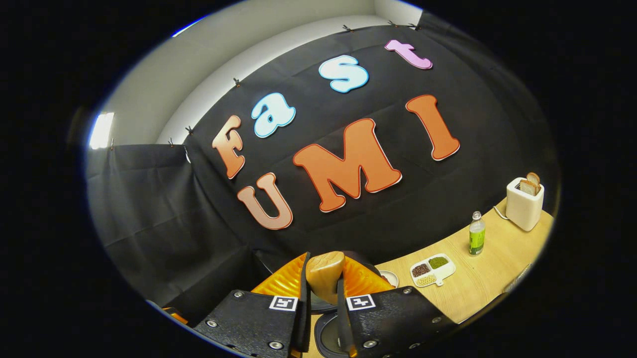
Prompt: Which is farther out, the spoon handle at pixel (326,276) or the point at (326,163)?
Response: That's the point at (326,163).

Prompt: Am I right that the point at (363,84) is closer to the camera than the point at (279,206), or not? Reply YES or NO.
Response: YES

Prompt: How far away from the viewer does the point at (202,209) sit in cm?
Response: Looks like 78.0 centimetres.

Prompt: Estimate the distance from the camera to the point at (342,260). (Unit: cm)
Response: 9.1 centimetres from the camera.

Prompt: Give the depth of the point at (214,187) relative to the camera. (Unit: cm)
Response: Depth: 84.9 centimetres.

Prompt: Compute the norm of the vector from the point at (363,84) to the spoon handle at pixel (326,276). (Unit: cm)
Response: Close to 71.3 centimetres.

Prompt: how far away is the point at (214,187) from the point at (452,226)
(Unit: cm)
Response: ~135.5 centimetres

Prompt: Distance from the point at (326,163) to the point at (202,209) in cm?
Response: Best guess: 81.4 centimetres.

